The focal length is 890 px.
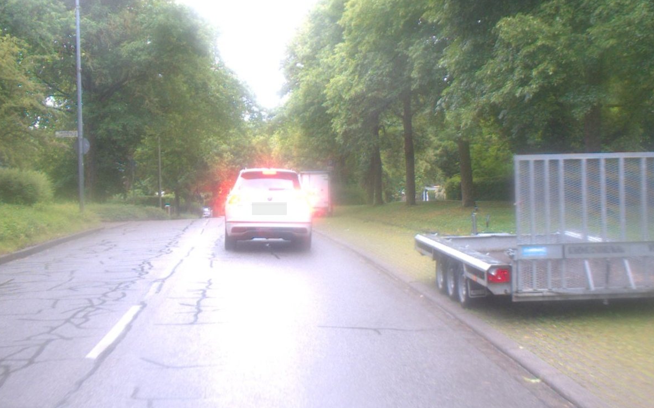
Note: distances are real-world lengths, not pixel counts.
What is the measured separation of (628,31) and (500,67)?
2.88m

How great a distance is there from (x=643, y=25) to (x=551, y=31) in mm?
1842

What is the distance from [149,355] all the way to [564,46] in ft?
46.0

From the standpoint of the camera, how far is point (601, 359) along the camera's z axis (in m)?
7.28

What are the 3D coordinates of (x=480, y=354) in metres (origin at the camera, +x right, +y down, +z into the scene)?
(1.33, 1.25, 7.87)

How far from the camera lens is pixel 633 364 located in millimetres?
7074

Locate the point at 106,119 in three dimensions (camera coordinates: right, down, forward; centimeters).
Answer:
(-1137, -415, 4573)

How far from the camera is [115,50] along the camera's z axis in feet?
150

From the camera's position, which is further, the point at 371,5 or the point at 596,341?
the point at 371,5

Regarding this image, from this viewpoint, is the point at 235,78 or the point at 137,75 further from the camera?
the point at 235,78

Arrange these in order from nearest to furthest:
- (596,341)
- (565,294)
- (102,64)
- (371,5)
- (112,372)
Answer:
(112,372) < (596,341) < (565,294) < (371,5) < (102,64)

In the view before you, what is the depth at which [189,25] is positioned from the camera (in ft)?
142

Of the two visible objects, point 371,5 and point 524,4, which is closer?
point 524,4

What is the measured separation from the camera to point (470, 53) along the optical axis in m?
21.7

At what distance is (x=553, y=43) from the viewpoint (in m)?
19.2

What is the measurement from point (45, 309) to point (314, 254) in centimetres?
796

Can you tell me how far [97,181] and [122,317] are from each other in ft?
132

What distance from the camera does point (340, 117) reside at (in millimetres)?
27974

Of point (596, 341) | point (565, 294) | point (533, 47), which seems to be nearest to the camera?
point (596, 341)

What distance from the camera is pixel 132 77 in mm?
45667

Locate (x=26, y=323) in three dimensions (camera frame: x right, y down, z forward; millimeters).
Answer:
(-3195, 1210, 9488)

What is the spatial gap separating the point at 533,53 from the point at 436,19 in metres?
3.27

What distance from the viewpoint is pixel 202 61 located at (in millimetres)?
47901
